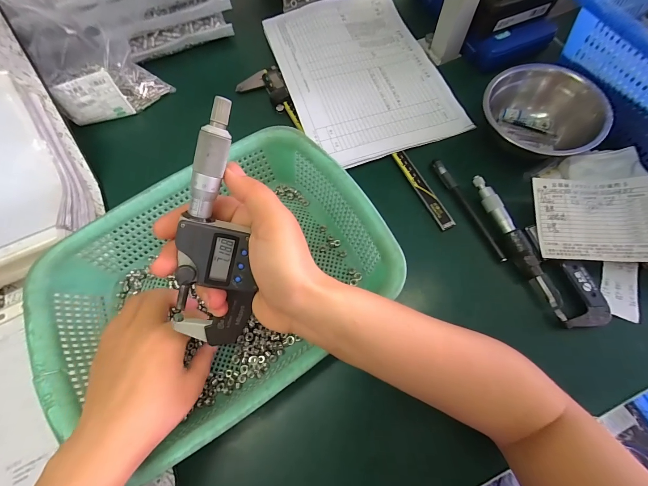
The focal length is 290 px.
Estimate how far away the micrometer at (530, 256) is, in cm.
30.3
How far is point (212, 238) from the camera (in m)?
0.174
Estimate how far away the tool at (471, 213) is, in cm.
33.0
